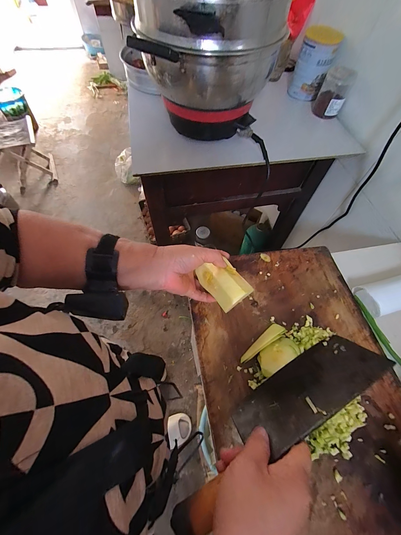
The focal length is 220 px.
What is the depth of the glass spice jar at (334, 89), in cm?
62.4
